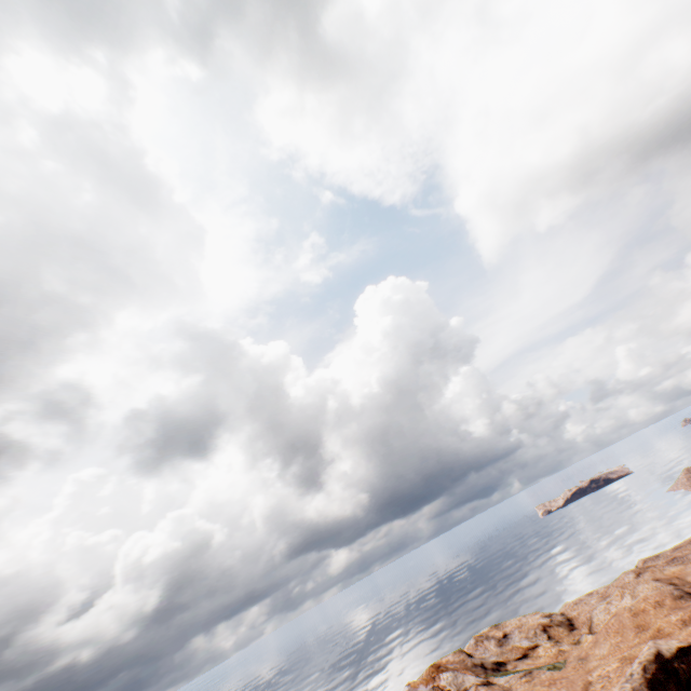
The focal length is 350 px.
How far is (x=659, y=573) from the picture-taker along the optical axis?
35156 mm

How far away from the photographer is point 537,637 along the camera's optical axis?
32969 millimetres

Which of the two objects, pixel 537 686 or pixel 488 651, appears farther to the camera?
pixel 488 651

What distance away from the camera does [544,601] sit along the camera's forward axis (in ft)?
243

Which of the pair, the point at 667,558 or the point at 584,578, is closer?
the point at 667,558

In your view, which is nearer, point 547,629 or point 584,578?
point 547,629

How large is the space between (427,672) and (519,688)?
9.09 meters

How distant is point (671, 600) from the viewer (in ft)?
90.5

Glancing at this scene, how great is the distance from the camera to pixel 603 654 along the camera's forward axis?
84.4ft

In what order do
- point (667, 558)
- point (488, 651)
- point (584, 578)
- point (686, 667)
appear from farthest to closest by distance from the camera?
point (584, 578) → point (667, 558) → point (488, 651) → point (686, 667)

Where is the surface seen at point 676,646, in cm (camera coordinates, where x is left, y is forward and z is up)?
(-1378, 1439, -1252)

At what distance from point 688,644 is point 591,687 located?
607 centimetres

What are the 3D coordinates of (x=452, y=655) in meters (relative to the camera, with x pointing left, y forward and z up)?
(-8.73, 28.08, -25.23)

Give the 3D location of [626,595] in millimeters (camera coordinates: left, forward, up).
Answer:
(-27322, 33562, -24280)

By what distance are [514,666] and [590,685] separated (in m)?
13.1

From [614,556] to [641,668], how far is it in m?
88.6

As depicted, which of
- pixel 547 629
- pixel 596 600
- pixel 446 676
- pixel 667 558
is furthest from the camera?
pixel 667 558

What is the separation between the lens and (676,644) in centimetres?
1459

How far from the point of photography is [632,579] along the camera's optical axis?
117 feet

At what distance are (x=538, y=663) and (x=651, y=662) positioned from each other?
19346 mm

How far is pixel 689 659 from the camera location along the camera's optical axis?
44.6 feet

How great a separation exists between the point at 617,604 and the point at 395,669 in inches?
2710

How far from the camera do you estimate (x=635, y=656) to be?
18.0 metres
